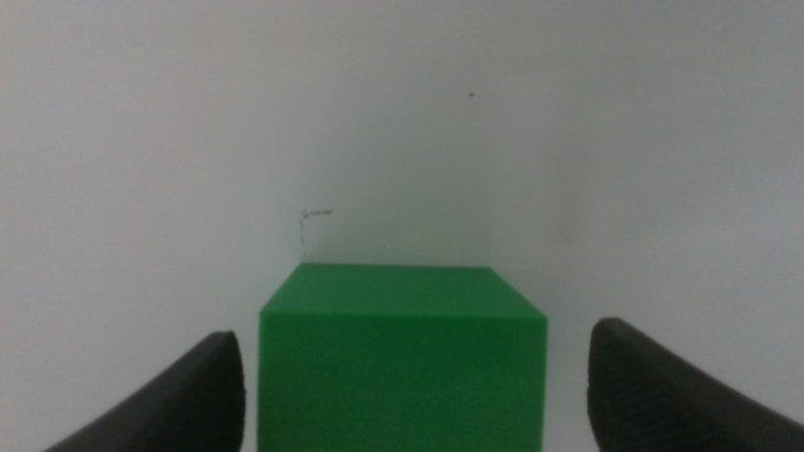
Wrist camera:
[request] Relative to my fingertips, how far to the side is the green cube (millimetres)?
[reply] 5 mm left.
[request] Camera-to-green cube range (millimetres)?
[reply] About 110 mm.
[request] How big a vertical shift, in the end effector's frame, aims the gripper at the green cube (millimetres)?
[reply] 9 mm up.
